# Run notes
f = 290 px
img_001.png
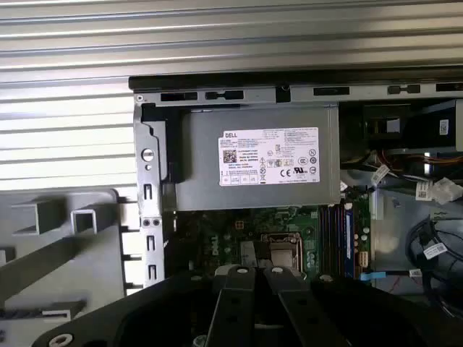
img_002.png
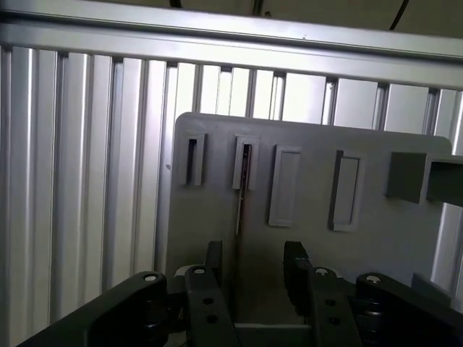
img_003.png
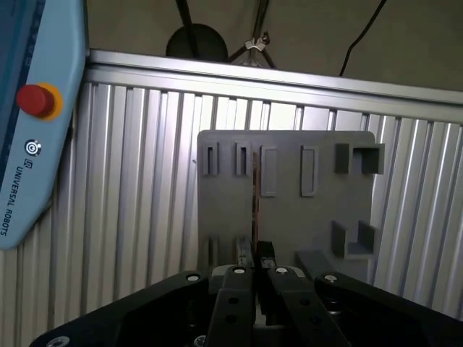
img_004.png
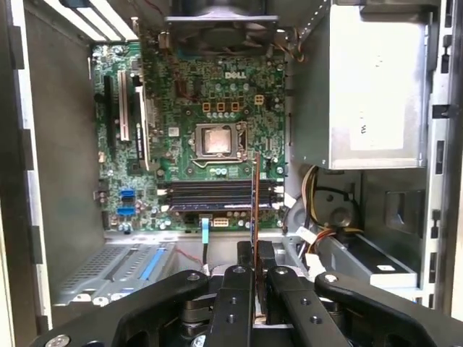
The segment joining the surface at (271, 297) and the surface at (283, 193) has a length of 0.26 meters.
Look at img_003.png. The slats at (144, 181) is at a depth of 0.34 meters.
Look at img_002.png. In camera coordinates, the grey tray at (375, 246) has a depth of 0.22 meters.
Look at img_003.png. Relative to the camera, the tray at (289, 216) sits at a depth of 0.34 meters.
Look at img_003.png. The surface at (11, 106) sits 0.29 meters from the camera.
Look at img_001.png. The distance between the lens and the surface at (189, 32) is 0.36 meters.
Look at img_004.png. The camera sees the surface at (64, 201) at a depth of 0.30 meters.
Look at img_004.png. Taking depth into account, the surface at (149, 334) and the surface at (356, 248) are 0.27 meters apart.
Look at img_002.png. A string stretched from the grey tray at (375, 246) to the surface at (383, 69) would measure 0.13 meters.
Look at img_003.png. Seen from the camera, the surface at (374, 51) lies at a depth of 1.07 meters.
